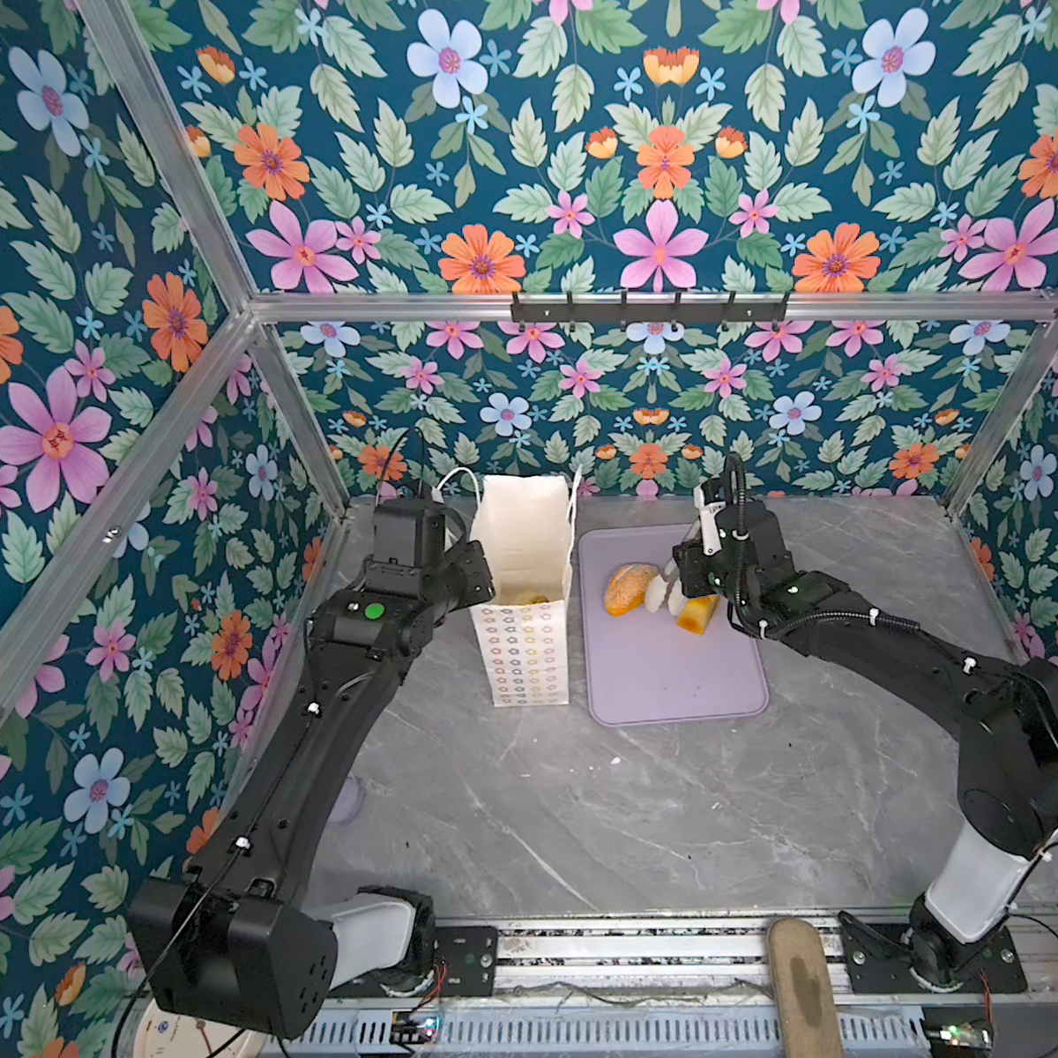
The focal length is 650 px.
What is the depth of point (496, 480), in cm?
88.4
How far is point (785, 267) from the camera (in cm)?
92.0
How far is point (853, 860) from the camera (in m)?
0.830
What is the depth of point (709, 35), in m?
0.706
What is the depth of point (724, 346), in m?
1.018
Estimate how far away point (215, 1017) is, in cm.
41.8
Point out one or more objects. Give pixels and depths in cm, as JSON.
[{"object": "wooden brush handle", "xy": [808, 1015], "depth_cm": 69.1}, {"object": "aluminium base rail", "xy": [636, 988], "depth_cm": 74.6}, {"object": "purple flat lid", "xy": [351, 800], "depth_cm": 86.2}, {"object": "black hook rail", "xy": [569, 311], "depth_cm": 93.1}]
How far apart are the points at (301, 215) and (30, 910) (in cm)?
85.1
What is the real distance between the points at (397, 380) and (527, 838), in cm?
73.4
